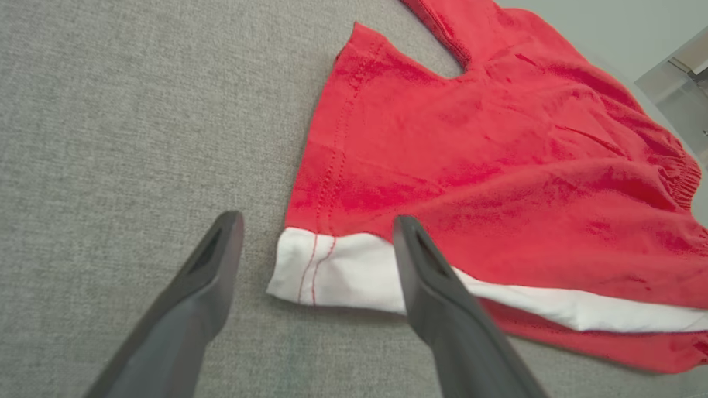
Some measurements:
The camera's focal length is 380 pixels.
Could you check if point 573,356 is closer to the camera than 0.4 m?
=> yes
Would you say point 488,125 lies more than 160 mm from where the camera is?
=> yes
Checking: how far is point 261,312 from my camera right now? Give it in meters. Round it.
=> 0.12 m
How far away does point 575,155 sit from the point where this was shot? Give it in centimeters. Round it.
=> 25 cm
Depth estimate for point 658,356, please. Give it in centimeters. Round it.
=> 22 cm
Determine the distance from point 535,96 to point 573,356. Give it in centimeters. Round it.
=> 16 cm
